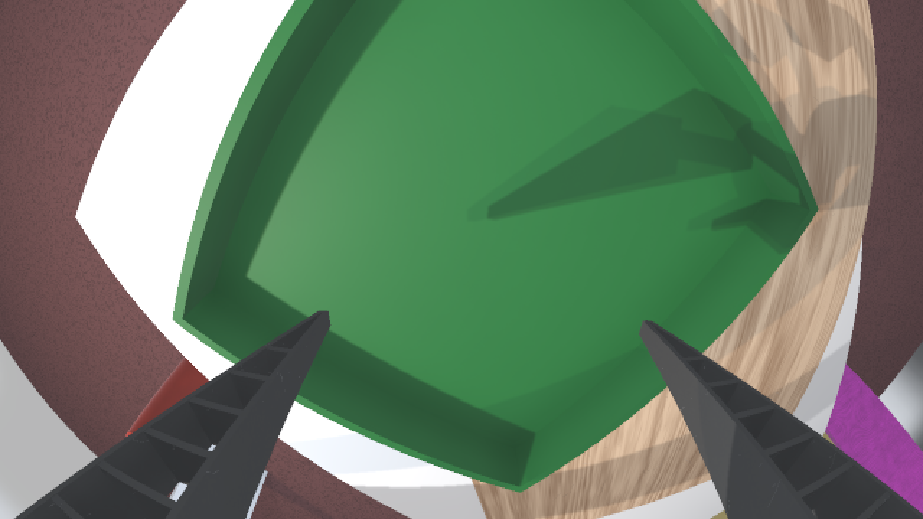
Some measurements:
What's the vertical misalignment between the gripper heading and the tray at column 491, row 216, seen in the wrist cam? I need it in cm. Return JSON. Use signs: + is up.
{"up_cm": 2.0}
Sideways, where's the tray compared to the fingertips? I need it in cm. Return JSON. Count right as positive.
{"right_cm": 0.3}
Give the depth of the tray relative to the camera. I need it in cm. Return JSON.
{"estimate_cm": 16.3}
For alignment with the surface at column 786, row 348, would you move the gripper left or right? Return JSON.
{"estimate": "right"}
